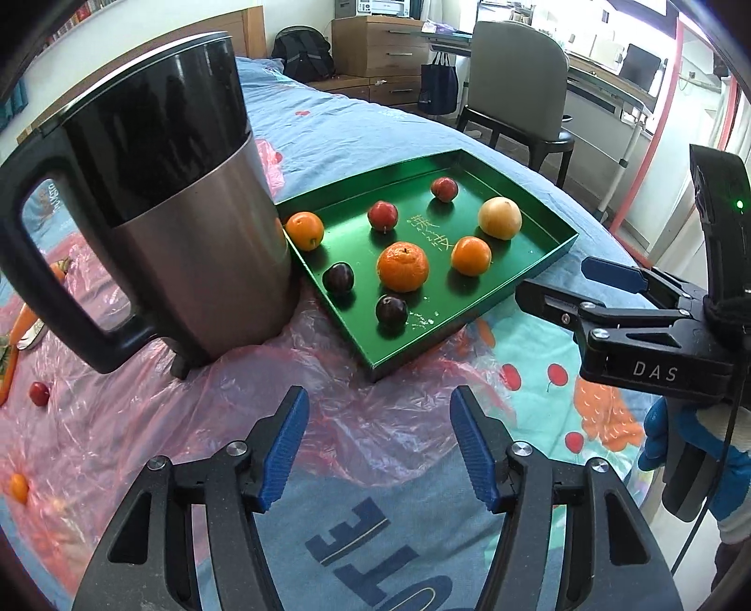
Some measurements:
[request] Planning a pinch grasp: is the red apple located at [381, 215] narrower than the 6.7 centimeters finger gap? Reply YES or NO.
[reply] YES
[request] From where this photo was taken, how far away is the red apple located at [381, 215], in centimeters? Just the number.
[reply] 28.7
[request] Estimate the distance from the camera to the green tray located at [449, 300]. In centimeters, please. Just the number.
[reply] 25.8
